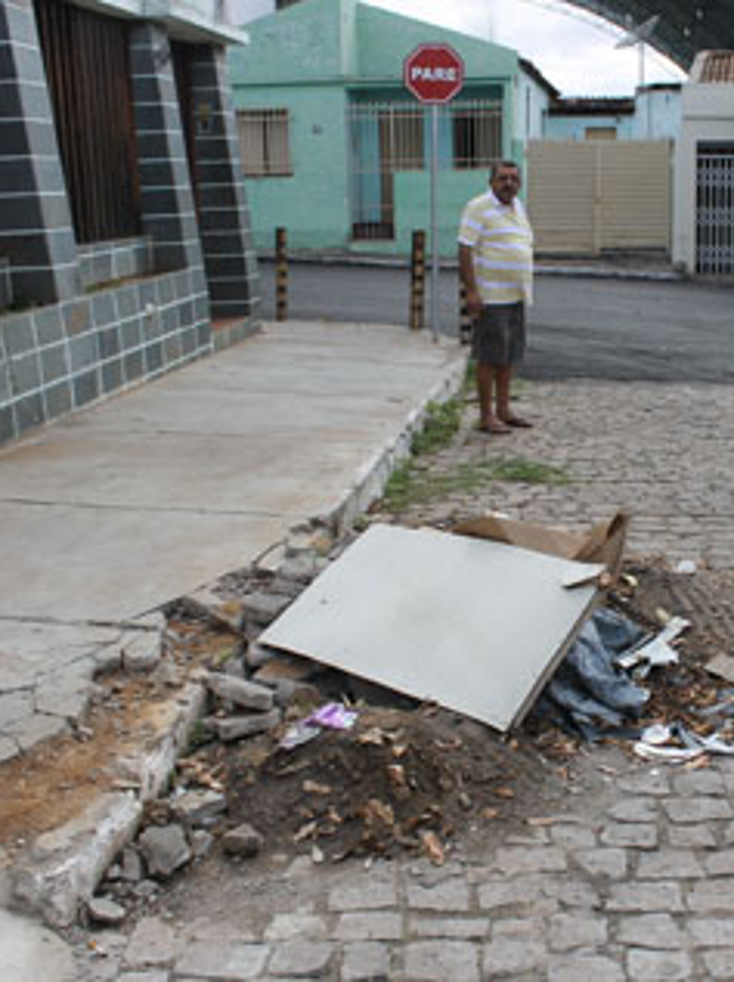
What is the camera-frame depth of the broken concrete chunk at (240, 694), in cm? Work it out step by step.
Opposite edges: (205, 681), (275, 704)
True size parallel to the image plane ≈ 22.4 cm
Size in pixels = √((275 - 205)² + (704 - 681)²) = 74 px
Focal length ≈ 1250 px
Distance from the camera = focal length × true size / size in pixels = 1250 × 22.4 / 74 = 378.4 cm
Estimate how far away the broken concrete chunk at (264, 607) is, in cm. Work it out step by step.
Opposite edges: (242, 602), (286, 607)
True size parallel to the image plane ≈ 15.3 cm
Size in pixels = √((286 - 242)² + (607 - 602)²) = 44 px
Distance from the camera = focal length × true size / size in pixels = 1250 × 15.3 / 44 = 434.7 cm
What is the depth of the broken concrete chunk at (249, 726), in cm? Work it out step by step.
Opposite edges: (211, 732), (280, 718)
True size parallel to the image plane ≈ 20.7 cm
Size in pixels = √((280 - 211)² + (732 - 718)²) = 70 px
Distance from the camera = focal length × true size / size in pixels = 1250 × 20.7 / 70 = 369.6 cm
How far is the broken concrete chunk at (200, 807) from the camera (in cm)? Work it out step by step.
Opposite edges: (168, 807), (227, 807)
True size parallel to the image plane ≈ 15.7 cm
Size in pixels = 227 - 168 = 59 px
Distance from the camera = focal length × true size / size in pixels = 1250 × 15.7 / 59 = 332.6 cm
